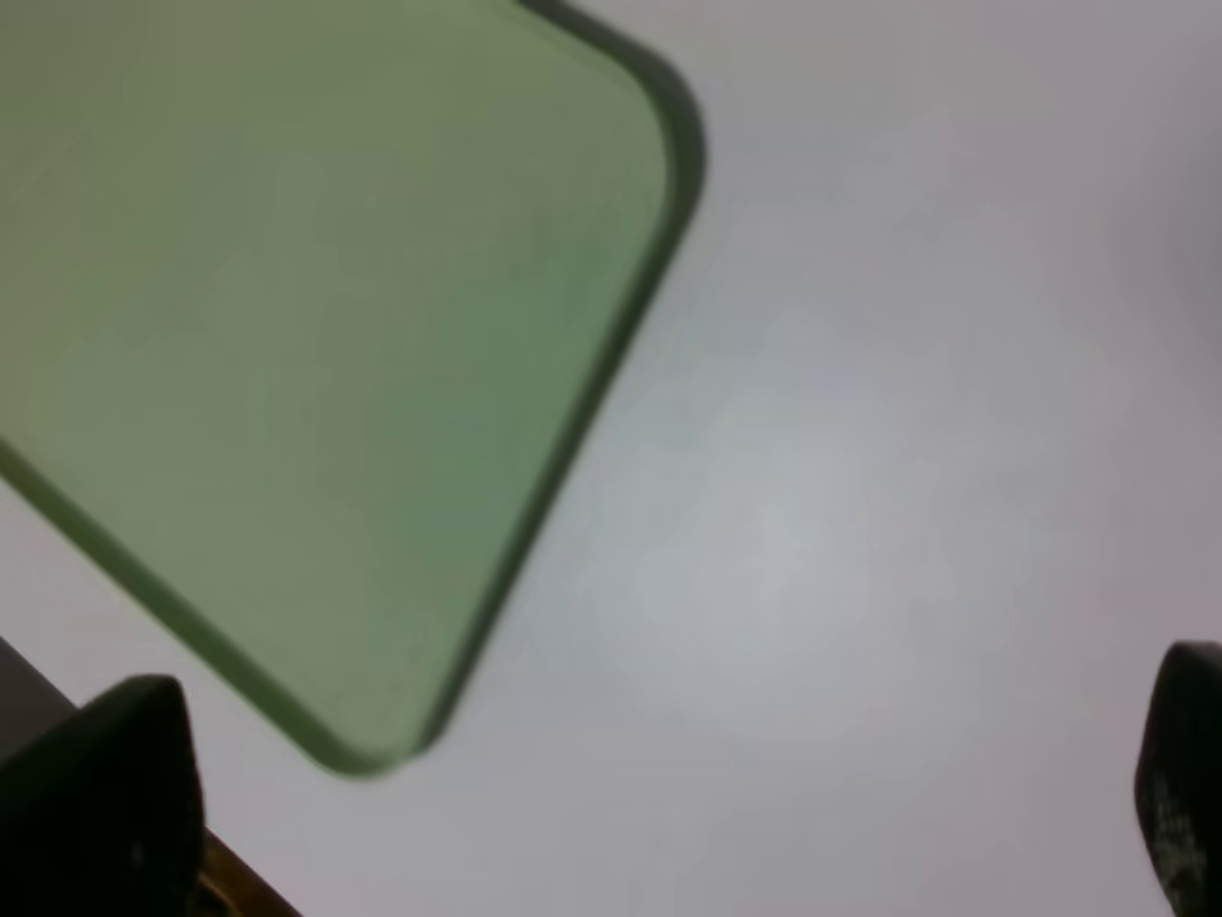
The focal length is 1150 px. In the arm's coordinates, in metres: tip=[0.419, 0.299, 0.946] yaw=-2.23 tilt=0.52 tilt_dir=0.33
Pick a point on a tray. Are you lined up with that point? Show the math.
Tray: pixel (285, 346)
Where the gripper would land: (972, 485)
Gap right in the picture ≈ -0.239 m
Gap up in the picture ≈ 0.037 m
Picture right, in the arm's axes = (cos(yaw), sin(yaw)) = (cos(-2.23), sin(-2.23)) = (-0.612, -0.790)
Picture up, in the arm's axes = (-sin(yaw), cos(yaw)) = (0.790, -0.612)
Move = gap right × picture right + gap up × picture up = -0.239 × (-0.612, -0.790) + 0.037 × (0.790, -0.612) = (0.175, 0.166) m
Target = tip + move = (0.419, 0.299) + (0.175, 0.166) = (0.594, 0.465) m
Length of the move = √(0.175² + 0.166²) = 0.241 m
Lined up (within 0.02 m)? 0.241 ≥ 0.02, so no
